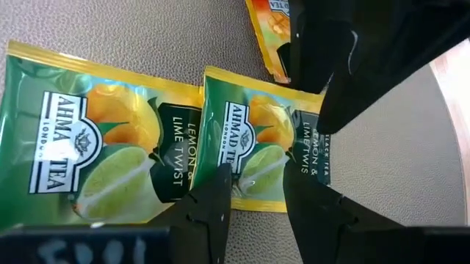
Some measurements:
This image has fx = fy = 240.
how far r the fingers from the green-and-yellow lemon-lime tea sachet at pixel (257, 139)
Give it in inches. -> 0.7 inches
